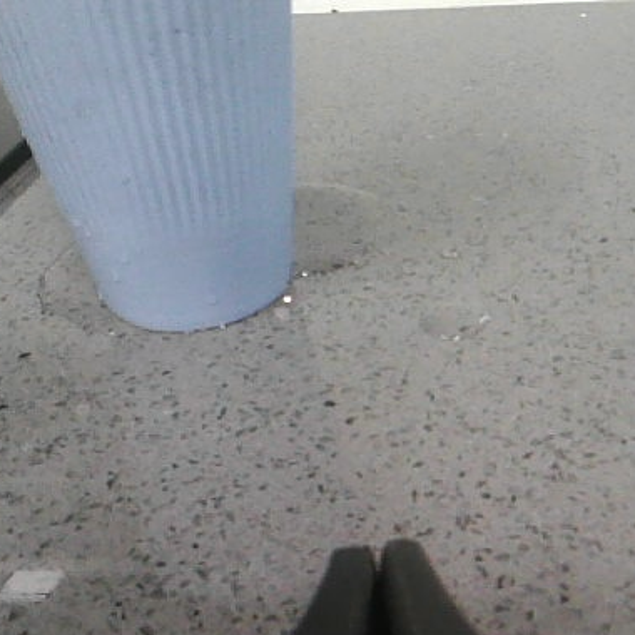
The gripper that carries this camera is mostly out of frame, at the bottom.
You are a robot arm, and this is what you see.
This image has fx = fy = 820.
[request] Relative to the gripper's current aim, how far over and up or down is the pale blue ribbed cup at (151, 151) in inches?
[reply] Left by 2.1 inches, up by 2.1 inches
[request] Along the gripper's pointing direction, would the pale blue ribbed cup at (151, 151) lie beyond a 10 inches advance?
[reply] Nope
